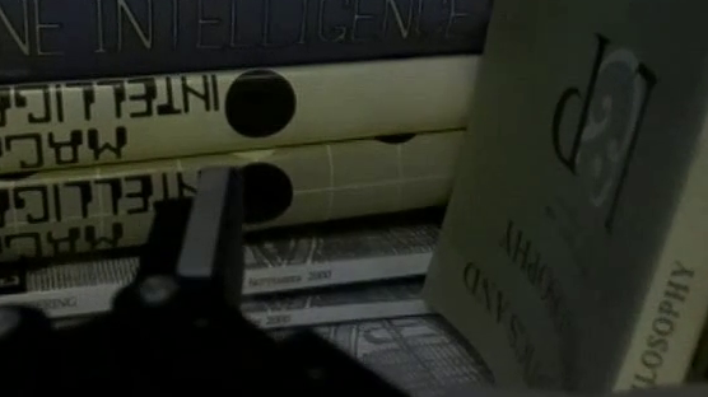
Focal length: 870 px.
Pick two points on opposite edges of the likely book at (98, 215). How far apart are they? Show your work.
True size ≈ 2.7 cm
Edges: (93, 168), (102, 250)
Apparent size = √((102 − 93)² + (250 − 168)²) = 82 px
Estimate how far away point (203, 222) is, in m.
0.136
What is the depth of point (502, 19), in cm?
28.0
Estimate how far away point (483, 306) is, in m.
0.285
